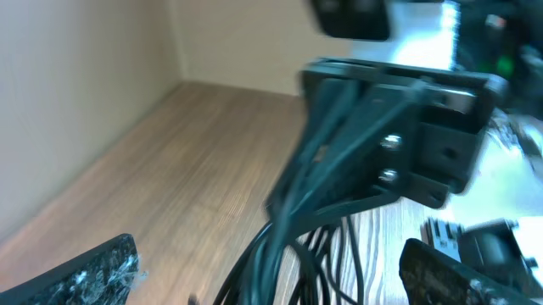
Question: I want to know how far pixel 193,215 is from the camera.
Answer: 54.0 centimeters

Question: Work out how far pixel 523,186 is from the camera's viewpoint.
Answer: 166.2 centimeters

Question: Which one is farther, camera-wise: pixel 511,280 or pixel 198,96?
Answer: Pixel 198,96

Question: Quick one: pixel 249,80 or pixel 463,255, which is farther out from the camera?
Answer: Pixel 249,80

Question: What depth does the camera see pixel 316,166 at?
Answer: 11.6 centimeters

